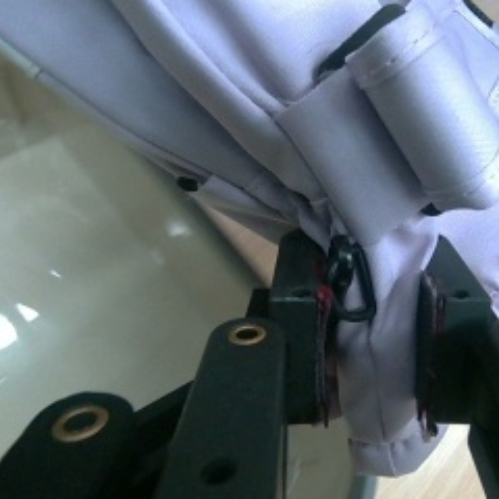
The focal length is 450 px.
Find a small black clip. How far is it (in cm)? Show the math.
Pixel: (346, 260)
Edge pixels: (337, 236), (358, 320)
Apparent span = sqrt((358 - 337)^2 + (320 - 236)^2) = 87 px
True span: about 1.7 cm
Depth = focal length * true span / apparent span = 450 * 1.7 / 87 = 8.8 cm
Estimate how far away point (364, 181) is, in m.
0.08
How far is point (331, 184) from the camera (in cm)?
8.1
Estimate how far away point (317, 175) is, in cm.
8.2
